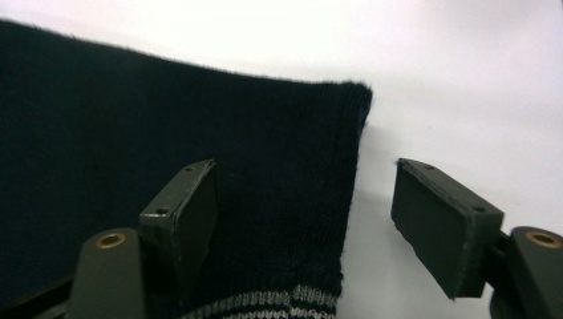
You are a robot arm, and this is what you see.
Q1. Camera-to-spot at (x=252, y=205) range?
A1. 94 mm

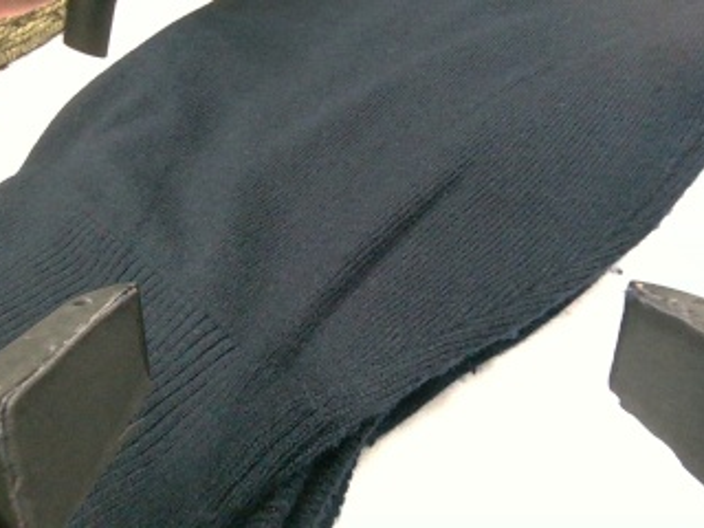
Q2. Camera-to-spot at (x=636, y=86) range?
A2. 173 mm

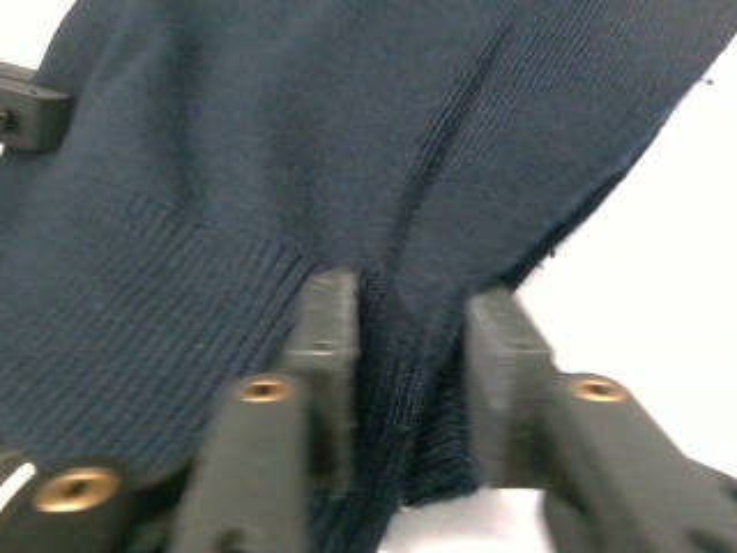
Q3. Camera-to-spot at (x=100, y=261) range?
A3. 151 mm

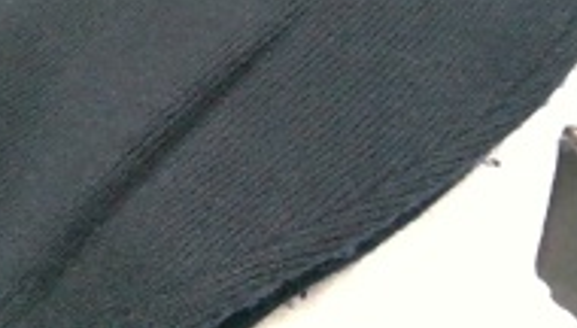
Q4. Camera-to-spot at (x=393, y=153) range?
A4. 146 mm

